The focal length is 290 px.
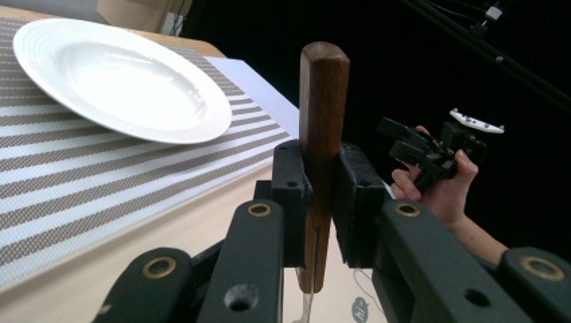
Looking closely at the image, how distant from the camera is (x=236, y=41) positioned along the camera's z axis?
1.389 m

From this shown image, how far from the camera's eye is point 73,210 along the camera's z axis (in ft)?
0.683

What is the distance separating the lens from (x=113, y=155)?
0.870ft

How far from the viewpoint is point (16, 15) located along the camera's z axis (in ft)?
1.209

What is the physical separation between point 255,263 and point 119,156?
259 mm

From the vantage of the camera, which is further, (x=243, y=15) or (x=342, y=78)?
(x=243, y=15)

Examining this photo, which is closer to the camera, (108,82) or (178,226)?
(178,226)

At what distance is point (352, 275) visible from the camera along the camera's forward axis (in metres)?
0.318

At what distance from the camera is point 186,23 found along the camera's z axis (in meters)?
1.507

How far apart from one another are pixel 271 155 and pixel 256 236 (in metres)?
0.363

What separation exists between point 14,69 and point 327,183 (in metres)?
0.338

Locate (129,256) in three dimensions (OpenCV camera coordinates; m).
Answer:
(-0.109, 0.066, 0.203)

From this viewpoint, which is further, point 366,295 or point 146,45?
point 146,45

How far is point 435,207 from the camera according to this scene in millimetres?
455

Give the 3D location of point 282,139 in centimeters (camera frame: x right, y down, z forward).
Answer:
(-0.5, -3.6, 47.8)

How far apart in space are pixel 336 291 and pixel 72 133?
0.285 metres

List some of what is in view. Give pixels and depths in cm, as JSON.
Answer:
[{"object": "handle", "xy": [323, 108], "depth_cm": 8.6}]

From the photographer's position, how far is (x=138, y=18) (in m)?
1.878
